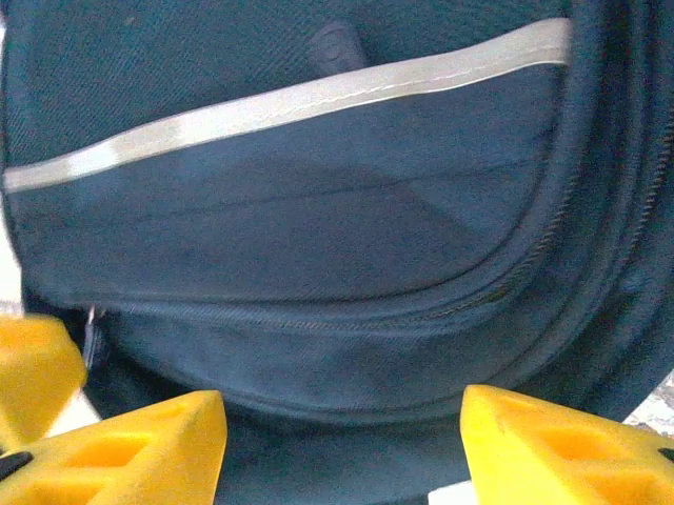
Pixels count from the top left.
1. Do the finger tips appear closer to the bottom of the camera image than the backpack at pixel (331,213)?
Yes.
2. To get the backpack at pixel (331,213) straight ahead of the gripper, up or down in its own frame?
Up.
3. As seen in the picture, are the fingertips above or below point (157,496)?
Above.
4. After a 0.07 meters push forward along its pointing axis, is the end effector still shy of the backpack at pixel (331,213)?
No.
